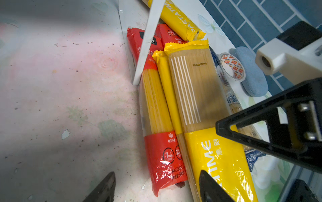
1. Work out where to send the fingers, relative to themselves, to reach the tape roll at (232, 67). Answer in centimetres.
Right: 22.7 cm, up: 3.6 cm, forward: 29.5 cm
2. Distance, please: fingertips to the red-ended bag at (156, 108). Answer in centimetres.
Around 10.4 cm
